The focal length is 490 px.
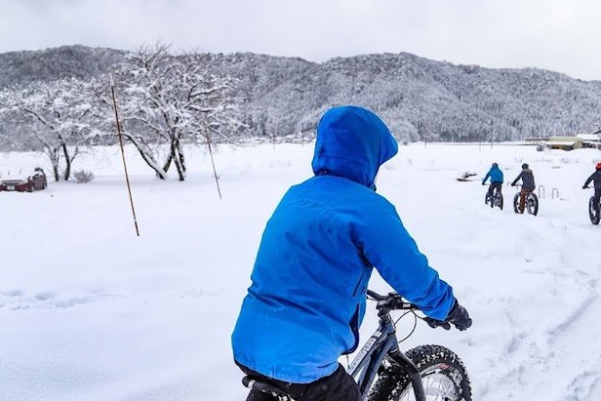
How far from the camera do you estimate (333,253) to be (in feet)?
5.60

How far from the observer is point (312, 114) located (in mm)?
80415

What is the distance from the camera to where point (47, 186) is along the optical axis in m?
26.0

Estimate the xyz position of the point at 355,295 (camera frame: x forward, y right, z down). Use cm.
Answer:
(184, 21, 36)

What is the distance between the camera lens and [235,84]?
3333 cm

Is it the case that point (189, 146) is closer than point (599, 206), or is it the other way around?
point (599, 206)

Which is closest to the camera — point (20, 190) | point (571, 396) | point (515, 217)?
point (571, 396)

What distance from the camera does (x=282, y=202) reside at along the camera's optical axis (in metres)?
1.88

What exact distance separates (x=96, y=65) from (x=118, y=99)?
20.8 ft

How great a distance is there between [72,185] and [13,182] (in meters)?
3.76

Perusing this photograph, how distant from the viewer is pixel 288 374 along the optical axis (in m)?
1.71

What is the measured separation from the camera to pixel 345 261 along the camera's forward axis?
5.66ft

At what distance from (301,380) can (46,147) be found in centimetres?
3230

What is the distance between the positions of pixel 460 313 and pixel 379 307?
0.37 meters

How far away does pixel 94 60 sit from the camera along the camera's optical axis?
112 feet

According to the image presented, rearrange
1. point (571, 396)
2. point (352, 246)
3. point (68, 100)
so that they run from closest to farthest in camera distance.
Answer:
point (352, 246) < point (571, 396) < point (68, 100)

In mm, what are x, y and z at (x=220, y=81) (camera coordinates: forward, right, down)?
(31793, -4879, -7367)

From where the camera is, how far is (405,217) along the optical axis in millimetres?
11152

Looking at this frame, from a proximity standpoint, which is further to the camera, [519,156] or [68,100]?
[519,156]

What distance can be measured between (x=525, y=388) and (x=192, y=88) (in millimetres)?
29667

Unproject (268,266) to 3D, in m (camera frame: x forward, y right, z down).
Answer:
(1.80, -0.11, 0.24)

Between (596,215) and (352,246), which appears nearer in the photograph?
(352,246)

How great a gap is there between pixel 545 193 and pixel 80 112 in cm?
2538
